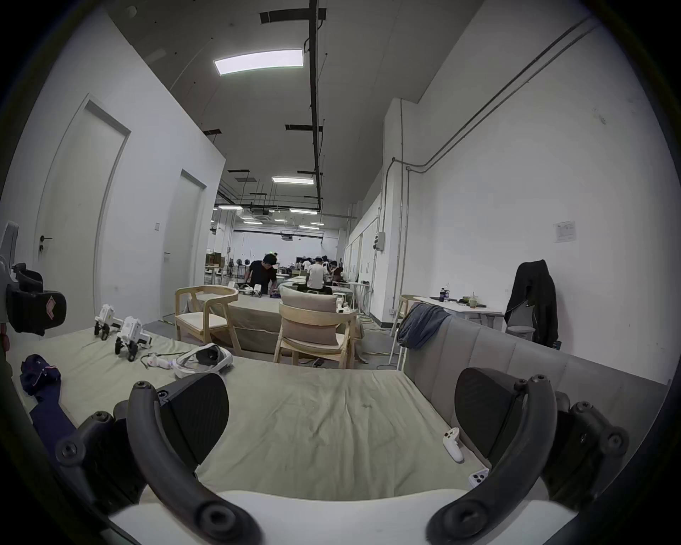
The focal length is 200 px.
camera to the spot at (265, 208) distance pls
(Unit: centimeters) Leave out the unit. 739.7
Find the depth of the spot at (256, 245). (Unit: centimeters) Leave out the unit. 734.0
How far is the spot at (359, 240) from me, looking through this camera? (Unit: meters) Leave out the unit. 6.979
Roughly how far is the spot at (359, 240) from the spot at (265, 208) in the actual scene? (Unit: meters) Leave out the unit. 3.939
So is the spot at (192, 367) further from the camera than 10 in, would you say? Yes
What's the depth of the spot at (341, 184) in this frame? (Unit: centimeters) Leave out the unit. 831.0
